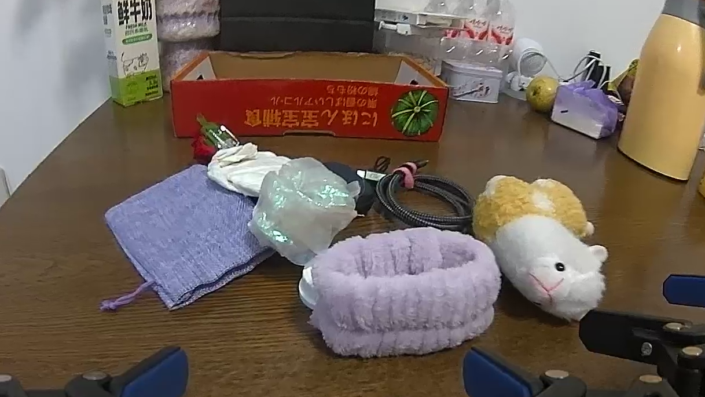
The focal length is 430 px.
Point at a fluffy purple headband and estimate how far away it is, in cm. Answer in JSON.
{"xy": [410, 290], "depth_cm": 19.8}
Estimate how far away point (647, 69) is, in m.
0.481
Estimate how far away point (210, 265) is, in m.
0.261
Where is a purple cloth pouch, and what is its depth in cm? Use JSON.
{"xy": [185, 235], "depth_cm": 28.4}
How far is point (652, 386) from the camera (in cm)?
7.6
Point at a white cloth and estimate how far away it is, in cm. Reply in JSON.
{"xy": [240, 169], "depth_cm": 30.9}
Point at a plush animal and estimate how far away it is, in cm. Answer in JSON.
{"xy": [532, 226], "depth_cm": 25.4}
